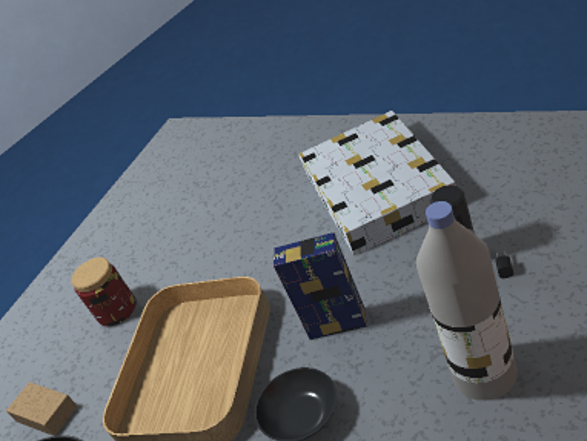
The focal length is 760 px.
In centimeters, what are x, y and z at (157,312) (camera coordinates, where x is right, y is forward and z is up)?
(-24.3, 135.9, -16.5)

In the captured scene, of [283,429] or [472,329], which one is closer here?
[472,329]

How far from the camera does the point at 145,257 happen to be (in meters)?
1.52

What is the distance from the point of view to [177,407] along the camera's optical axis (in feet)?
3.91

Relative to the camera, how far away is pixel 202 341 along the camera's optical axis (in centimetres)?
128.4

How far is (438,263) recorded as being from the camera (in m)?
0.88

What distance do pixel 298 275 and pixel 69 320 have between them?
559 millimetres

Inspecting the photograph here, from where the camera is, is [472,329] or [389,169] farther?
[389,169]

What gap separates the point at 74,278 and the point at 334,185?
49.7 cm

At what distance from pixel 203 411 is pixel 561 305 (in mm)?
559

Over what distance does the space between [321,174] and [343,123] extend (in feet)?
0.81

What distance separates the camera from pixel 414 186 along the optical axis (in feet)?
4.32

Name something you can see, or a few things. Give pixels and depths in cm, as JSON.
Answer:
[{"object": "box", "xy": [374, 180], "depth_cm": 136.7}, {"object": "jar", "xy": [103, 291], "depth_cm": 134.0}, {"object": "tray", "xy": [189, 368], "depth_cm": 124.8}]

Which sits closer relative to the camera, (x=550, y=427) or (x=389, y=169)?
(x=550, y=427)

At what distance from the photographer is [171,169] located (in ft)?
5.70

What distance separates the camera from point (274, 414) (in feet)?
3.65

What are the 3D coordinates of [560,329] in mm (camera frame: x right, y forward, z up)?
(376, 1069, -154)

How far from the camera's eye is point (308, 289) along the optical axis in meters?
1.14
